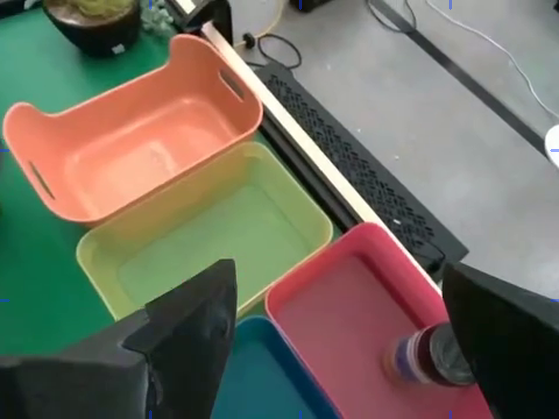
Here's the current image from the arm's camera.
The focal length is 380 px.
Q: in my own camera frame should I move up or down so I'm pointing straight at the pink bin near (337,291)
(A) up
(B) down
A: (B)
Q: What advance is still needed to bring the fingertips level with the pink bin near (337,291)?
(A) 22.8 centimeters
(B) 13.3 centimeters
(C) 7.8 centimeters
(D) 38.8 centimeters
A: (A)
